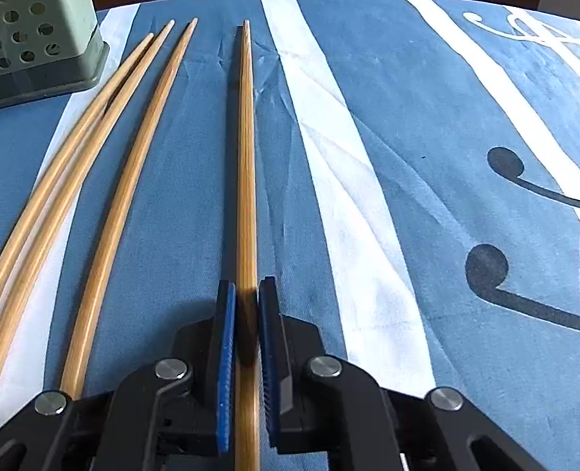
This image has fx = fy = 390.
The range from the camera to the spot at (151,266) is 14 cm.
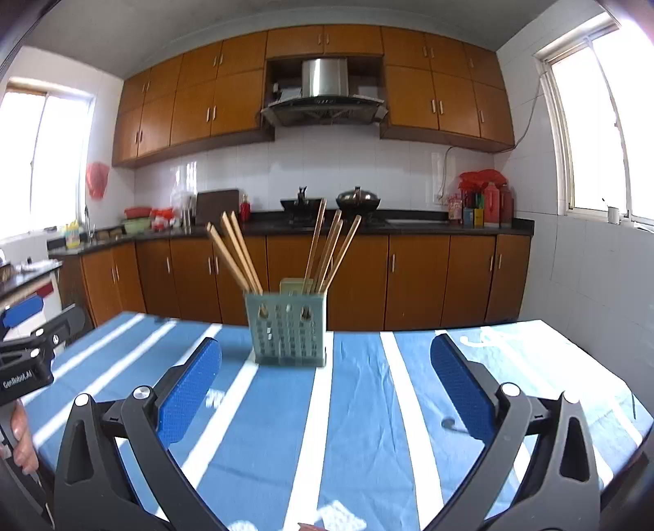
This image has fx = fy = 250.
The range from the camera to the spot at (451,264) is 153 cm.
